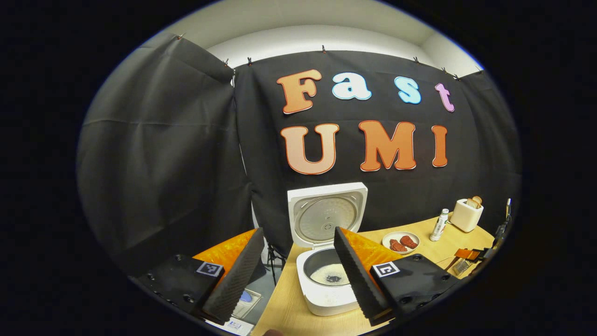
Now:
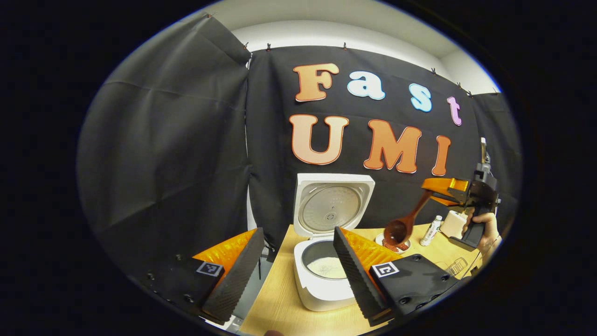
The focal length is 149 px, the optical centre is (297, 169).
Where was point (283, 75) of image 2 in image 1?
[268, 88]
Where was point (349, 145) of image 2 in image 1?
[343, 150]
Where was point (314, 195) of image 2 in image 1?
[307, 209]
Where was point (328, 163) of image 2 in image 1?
[325, 171]
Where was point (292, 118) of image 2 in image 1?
[283, 132]
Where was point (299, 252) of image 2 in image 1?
[301, 262]
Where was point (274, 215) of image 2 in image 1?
[280, 227]
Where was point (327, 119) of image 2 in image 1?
[317, 128]
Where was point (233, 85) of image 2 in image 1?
[221, 106]
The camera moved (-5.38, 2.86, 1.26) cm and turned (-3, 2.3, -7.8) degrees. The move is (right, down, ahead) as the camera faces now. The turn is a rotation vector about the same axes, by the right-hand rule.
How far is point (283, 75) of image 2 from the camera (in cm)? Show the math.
In image 1: (268, 88)
Lens distortion: too large to triangulate
Depth by eye ≈ 80.7 cm
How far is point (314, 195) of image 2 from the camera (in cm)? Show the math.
In image 1: (307, 209)
Lens distortion: too large to triangulate
Depth by eye ≈ 41.2 cm
